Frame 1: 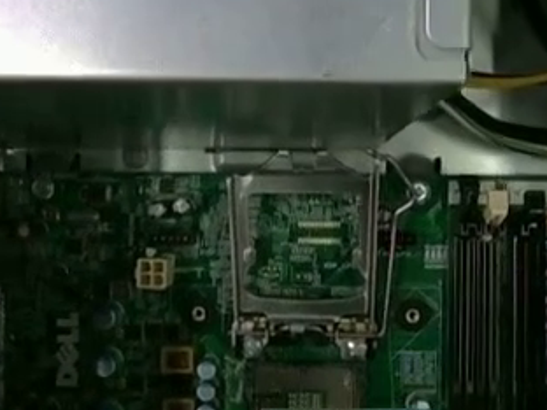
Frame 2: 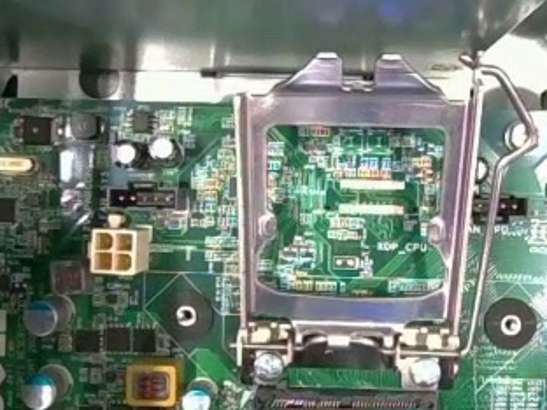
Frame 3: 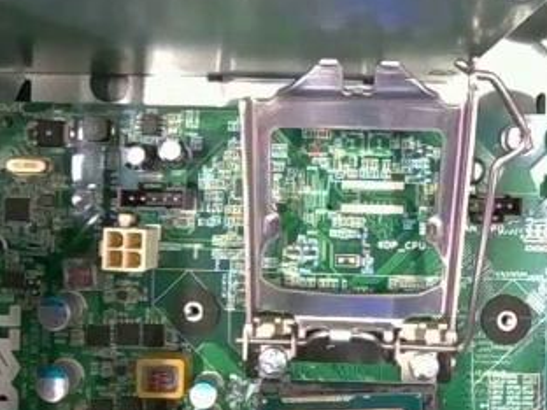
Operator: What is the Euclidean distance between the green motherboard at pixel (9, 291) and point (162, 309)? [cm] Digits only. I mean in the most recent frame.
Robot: 3.8
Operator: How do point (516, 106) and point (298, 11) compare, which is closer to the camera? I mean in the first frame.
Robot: point (298, 11)
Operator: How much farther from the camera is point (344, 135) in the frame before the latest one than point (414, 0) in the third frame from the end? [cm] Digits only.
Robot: 5.9
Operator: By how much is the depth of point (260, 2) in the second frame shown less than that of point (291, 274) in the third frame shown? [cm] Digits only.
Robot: 6.0
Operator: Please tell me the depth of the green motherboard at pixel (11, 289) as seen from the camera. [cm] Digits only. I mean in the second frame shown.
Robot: 16.6
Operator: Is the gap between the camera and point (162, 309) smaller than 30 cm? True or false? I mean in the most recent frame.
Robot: True.
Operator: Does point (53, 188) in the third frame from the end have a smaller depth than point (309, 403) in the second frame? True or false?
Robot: False.
